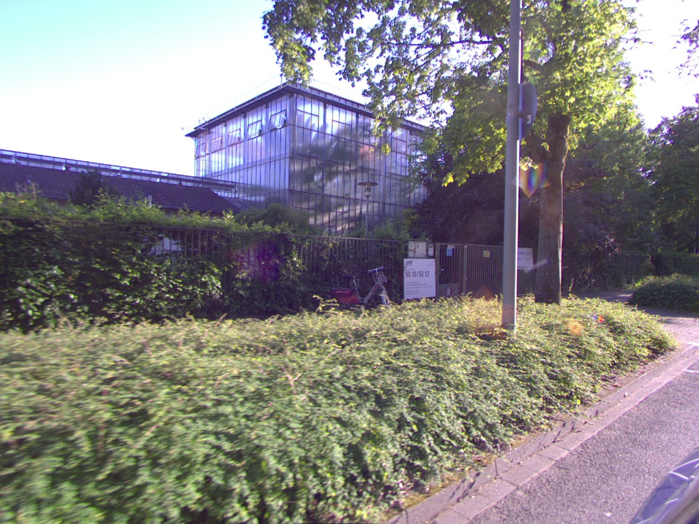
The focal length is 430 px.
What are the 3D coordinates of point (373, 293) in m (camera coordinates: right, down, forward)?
(0.49, 0.63, 9.16)

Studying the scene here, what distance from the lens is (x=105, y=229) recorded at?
637 cm

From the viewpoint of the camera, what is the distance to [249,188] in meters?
31.2

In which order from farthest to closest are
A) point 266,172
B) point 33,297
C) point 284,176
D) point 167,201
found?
point 266,172, point 284,176, point 167,201, point 33,297

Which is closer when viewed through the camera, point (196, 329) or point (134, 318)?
point (134, 318)

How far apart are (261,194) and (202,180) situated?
463cm

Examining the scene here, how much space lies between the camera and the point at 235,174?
32723mm

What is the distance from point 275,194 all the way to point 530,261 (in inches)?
696

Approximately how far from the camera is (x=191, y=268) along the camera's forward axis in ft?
23.9

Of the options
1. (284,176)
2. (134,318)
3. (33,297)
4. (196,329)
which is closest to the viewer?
(33,297)

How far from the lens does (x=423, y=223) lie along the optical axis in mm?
19037

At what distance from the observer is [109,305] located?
248 inches

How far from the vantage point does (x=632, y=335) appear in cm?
631

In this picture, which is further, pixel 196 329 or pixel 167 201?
pixel 167 201

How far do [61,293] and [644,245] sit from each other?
32.0m

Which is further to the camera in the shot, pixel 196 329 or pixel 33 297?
pixel 196 329

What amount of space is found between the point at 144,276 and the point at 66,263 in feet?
3.70

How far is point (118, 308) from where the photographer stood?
6403 mm

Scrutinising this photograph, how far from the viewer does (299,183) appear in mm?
28010

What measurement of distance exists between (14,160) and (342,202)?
19.6 metres

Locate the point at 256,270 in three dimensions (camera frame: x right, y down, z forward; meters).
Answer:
(-1.76, 0.16, 8.12)

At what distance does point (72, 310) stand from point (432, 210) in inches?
675

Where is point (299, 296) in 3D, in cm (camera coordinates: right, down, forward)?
(-103, 68, 880)
